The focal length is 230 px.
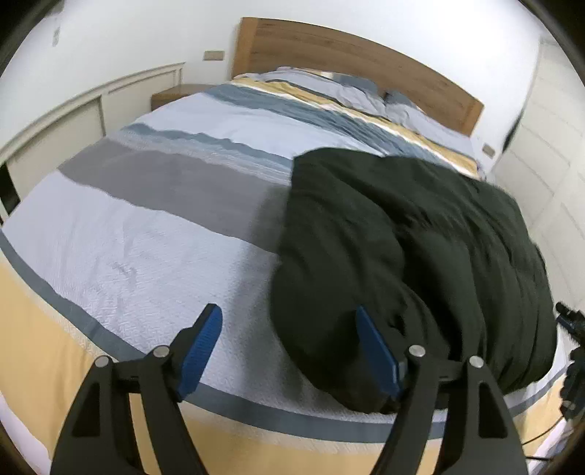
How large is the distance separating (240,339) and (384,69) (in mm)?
1652

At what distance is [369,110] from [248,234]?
1.156 metres

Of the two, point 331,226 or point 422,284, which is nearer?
point 422,284

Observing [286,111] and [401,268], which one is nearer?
[401,268]

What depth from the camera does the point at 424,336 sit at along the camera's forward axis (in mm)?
117

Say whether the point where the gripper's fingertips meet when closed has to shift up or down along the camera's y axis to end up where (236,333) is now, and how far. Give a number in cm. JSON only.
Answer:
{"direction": "down", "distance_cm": 5.0}

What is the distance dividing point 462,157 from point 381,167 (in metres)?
1.324

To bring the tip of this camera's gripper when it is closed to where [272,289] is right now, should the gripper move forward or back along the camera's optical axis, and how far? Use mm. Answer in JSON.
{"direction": "forward", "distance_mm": 24}

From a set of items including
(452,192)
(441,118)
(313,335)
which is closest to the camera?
(313,335)

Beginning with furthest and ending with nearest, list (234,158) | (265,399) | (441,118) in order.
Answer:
(441,118) → (234,158) → (265,399)

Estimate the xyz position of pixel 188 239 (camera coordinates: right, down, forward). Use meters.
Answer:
(-0.129, -0.008, 0.264)

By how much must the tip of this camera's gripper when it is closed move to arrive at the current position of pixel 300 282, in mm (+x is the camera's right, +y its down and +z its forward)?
(7, -11, 14)

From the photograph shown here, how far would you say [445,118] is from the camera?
1.151 metres

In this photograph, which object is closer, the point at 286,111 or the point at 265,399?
the point at 265,399

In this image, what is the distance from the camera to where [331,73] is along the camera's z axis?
1.107 metres

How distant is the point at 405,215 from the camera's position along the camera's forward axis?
0.166m

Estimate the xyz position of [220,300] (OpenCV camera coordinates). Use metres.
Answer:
(-0.073, 0.057, 0.222)

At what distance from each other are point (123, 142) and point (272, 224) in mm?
422

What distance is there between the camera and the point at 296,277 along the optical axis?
148 millimetres

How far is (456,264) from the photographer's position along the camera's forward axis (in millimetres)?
132

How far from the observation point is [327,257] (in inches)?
5.79

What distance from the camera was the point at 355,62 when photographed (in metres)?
1.050

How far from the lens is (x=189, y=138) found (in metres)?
0.433

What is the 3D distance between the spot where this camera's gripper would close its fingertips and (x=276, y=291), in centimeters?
2.3

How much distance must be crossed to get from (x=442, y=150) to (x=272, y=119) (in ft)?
3.336

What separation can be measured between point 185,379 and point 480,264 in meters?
0.215

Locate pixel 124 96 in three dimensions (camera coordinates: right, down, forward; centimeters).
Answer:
(-96.7, -87.7, 81.2)
